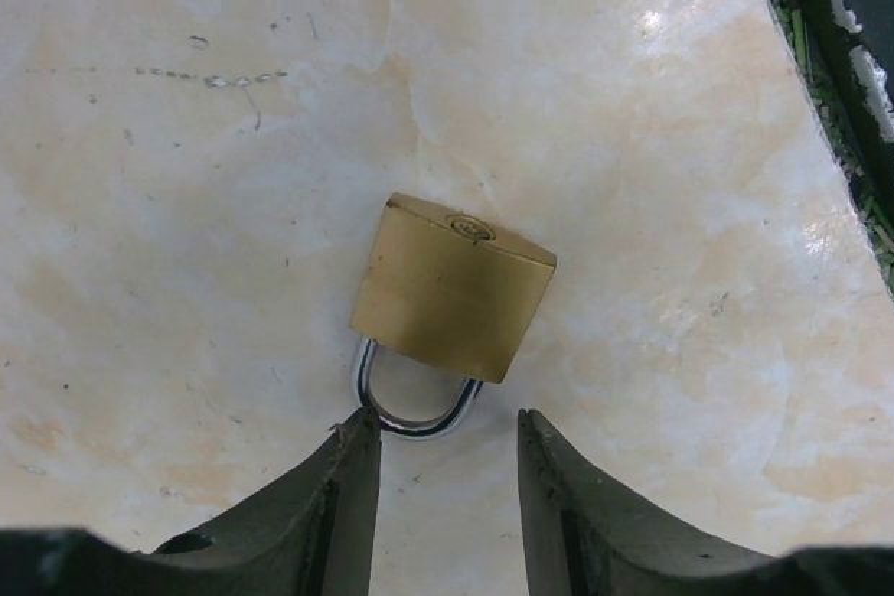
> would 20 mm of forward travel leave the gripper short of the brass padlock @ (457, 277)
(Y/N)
N
